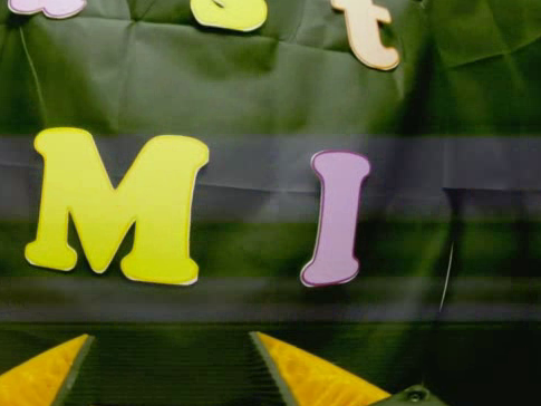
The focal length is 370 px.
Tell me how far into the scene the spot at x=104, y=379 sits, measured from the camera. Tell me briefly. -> 67.1 cm from the camera.
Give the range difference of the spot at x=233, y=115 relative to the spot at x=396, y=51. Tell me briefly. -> -19.4 cm, approximately.
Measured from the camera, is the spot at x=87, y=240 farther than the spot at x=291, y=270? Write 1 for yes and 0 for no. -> 0
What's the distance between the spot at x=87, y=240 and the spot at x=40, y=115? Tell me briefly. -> 33.6 cm
